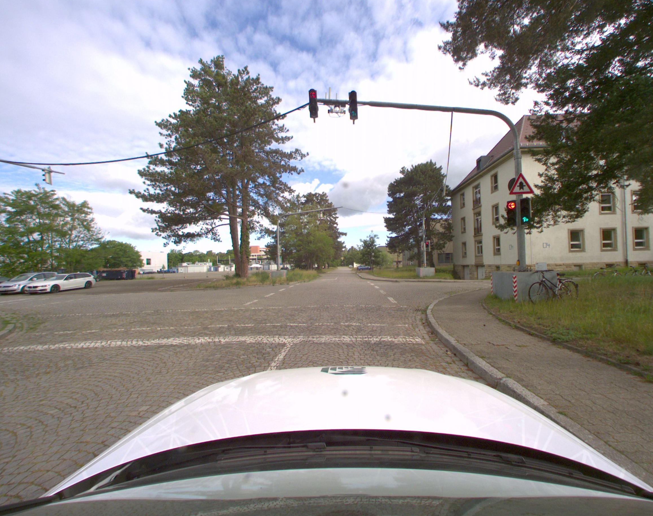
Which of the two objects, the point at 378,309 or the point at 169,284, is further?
the point at 169,284

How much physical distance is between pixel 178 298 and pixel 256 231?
1872 centimetres

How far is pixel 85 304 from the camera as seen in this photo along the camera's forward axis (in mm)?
13920

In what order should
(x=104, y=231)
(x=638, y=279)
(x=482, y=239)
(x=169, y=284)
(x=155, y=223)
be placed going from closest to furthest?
1. (x=638, y=279)
2. (x=155, y=223)
3. (x=169, y=284)
4. (x=482, y=239)
5. (x=104, y=231)

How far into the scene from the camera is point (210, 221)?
3159cm

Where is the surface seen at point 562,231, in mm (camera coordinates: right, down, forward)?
(22459, -2483, 25014)

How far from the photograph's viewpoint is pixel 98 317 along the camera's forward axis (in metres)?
10.4

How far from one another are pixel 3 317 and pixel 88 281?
667 inches

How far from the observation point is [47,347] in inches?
248

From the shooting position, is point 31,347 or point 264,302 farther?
point 264,302

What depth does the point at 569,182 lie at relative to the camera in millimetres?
11680

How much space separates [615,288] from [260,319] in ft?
44.3

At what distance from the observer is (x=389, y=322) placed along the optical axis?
285 inches

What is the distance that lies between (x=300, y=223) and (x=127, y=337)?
49.5 m

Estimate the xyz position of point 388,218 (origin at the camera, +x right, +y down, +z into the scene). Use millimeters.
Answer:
(10025, -6235, 43555)

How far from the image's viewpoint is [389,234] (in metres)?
44.0

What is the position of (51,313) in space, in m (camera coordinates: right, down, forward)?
(-11.07, 2.21, 11.65)

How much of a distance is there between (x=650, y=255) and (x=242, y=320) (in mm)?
36849

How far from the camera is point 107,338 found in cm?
671

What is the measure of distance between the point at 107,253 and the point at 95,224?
11.9ft

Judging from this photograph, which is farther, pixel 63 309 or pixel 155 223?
pixel 155 223

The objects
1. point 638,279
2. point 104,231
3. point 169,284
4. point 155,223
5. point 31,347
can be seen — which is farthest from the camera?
point 104,231

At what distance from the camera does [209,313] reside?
387 inches
